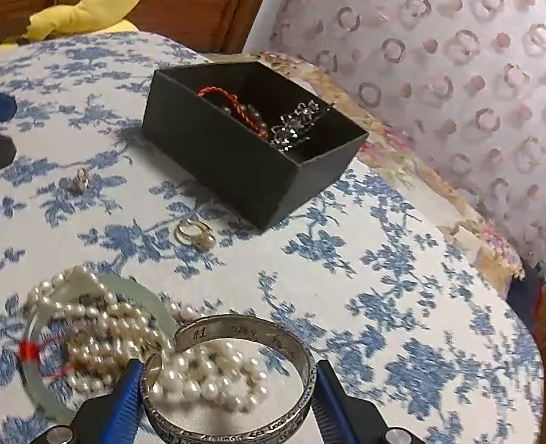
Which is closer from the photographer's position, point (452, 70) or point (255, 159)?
point (255, 159)

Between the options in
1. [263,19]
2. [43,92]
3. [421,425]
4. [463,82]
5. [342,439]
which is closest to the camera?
[342,439]

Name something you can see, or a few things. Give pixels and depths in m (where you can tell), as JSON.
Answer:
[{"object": "black box", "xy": [231, 146], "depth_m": 0.217}, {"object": "pearl necklace", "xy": [139, 347]}, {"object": "silver cuff bracelet", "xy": [231, 439]}, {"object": "jade bangle", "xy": [42, 387]}, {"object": "small brooch", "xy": [82, 180], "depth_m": 0.198}, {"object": "gold ring", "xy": [194, 233]}]

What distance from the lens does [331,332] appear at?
0.199 metres

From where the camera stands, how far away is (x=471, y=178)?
5.989 ft

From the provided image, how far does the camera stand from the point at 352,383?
179 millimetres

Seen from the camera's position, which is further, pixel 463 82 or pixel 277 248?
pixel 463 82

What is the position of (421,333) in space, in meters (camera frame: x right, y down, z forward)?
(0.109, 0.076, 0.231)

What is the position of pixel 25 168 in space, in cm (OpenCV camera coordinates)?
(-16.2, -4.3, 19.3)

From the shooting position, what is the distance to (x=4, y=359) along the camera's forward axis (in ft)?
0.370

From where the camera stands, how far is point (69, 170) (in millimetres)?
207

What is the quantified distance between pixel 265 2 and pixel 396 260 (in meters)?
2.284

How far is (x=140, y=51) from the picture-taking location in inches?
15.54

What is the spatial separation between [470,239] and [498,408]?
98.0 centimetres

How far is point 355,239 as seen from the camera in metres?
0.273

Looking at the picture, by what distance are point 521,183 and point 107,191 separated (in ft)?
6.907

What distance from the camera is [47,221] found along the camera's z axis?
173 millimetres

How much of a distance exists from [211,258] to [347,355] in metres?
0.097
